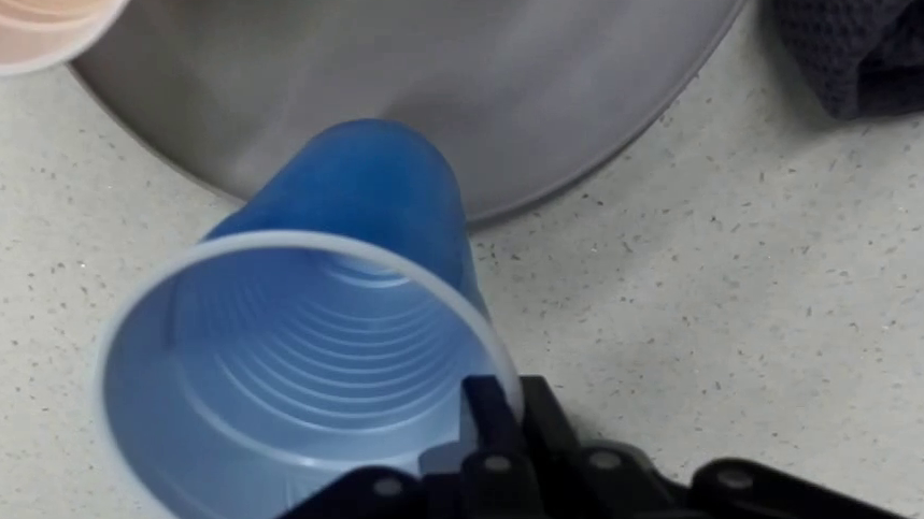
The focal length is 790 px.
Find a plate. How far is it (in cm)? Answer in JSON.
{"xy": [572, 63], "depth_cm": 28.6}
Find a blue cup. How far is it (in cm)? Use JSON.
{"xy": [313, 331], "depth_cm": 23.3}
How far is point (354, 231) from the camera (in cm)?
14.4
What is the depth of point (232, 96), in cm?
30.2
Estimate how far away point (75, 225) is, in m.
0.338
